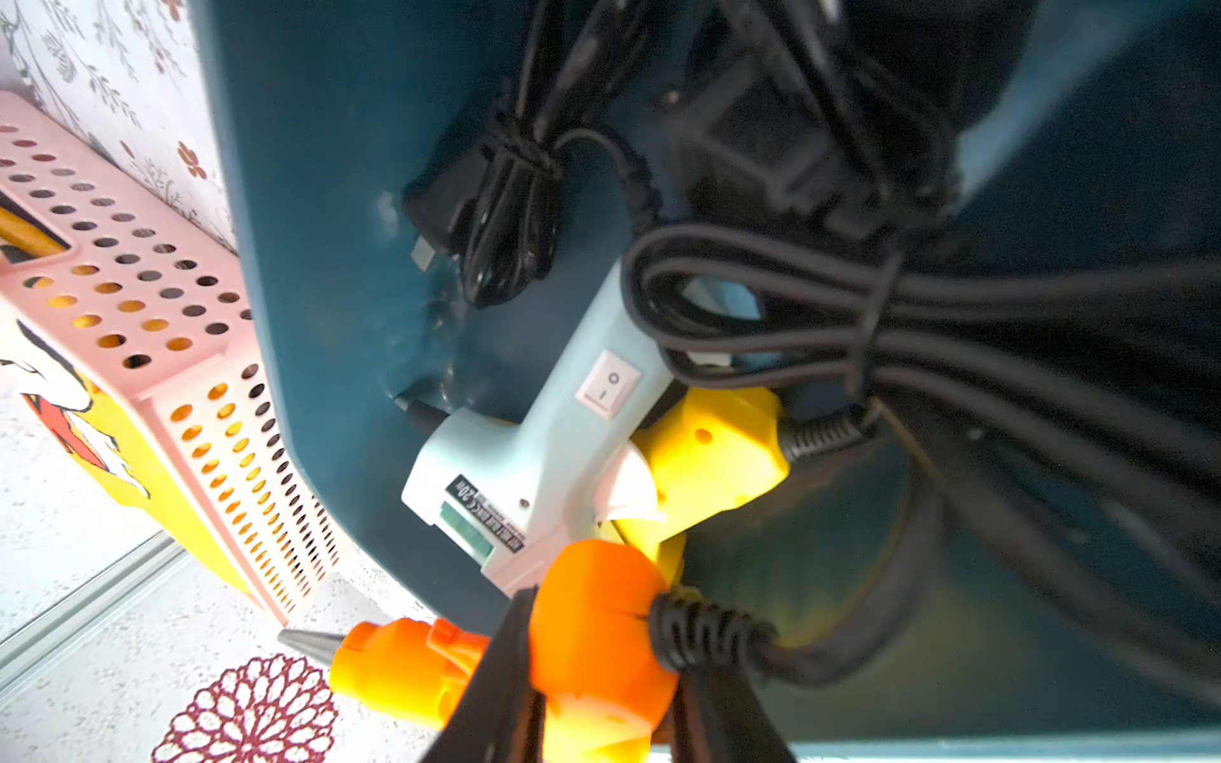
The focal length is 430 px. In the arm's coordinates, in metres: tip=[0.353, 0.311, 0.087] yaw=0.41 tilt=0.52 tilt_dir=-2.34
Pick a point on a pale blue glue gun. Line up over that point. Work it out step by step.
Pale blue glue gun: pixel (528, 475)
Spot straight below the gripper: (671, 487)
Gap right in the image ≈ -0.035 m
Gap up in the image ≈ 0.007 m
Image right, in the arm's axes = (cos(yaw), sin(yaw)) = (cos(0.41), sin(0.41)) = (0.917, 0.399)
Image up, in the arm's axes = (-sin(yaw), cos(yaw)) = (-0.399, 0.917)
Move = gap right · image right + gap up · image up = -0.035 · (0.917, 0.399) + 0.007 · (-0.399, 0.917) = (-0.035, -0.008) m
Goal = tip + move = (0.353, 0.311) + (-0.035, -0.008) = (0.318, 0.303) m
Distance to move = √((-0.035)² + (-0.008)²) = 0.036 m
Lined up to begin with (within 0.02 m)? 0.036 ≥ 0.02, so no
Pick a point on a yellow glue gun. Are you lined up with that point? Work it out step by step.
Yellow glue gun: pixel (713, 456)
Spot straight below the gripper: (671, 487)
Gap right in the image ≈ 0.009 m
Gap up in the image ≈ 0.013 m
Image right, in the arm's axes = (cos(yaw), sin(yaw)) = (cos(0.41), sin(0.41)) = (0.917, 0.399)
Image up, in the arm's axes = (-sin(yaw), cos(yaw)) = (-0.399, 0.917)
Move = gap right · image right + gap up · image up = 0.009 · (0.917, 0.399) + 0.013 · (-0.399, 0.917) = (0.003, 0.016) m
Goal = tip + move = (0.353, 0.311) + (0.003, 0.016) = (0.356, 0.327) m
Distance to move = √(0.003² + 0.016²) = 0.016 m
Lined up (within 0.02 m)? 0.016 < 0.02, so yes
